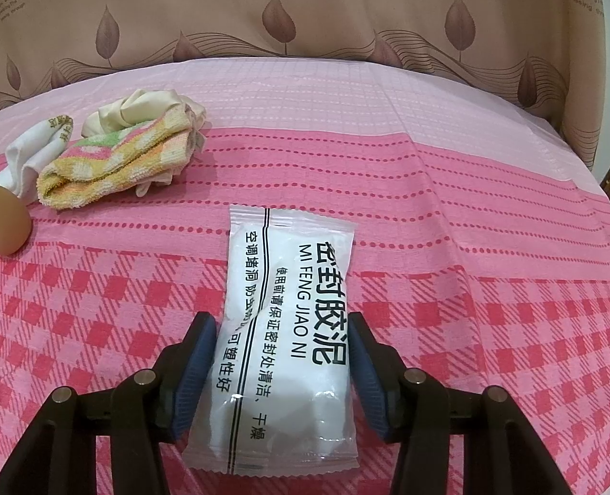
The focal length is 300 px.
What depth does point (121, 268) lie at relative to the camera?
13.6 centimetres

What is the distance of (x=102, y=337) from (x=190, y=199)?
0.317 ft

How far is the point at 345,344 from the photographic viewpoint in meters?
0.10

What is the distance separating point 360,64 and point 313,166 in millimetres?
249

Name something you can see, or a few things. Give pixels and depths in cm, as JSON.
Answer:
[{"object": "curtain", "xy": [280, 5], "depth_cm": 28.4}, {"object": "pink gingham tablecloth", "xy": [496, 283], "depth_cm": 14.5}]

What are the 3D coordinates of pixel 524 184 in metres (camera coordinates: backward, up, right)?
(-0.213, 0.056, 0.204)

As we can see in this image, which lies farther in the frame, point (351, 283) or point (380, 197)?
point (380, 197)

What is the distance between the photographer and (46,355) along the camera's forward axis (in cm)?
9.8

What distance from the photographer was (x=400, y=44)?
1.075 ft

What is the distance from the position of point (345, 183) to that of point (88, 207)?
174mm

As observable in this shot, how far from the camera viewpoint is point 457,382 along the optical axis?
10.8cm

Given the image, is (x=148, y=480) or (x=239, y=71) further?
(x=239, y=71)

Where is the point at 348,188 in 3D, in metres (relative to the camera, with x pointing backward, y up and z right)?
(-0.184, 0.037, 0.028)

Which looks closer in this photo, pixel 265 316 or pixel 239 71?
pixel 265 316

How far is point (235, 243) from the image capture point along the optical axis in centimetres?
13.9

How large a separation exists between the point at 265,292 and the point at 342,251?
0.04m

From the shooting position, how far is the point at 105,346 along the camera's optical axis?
4.28 inches

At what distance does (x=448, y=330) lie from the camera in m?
0.12
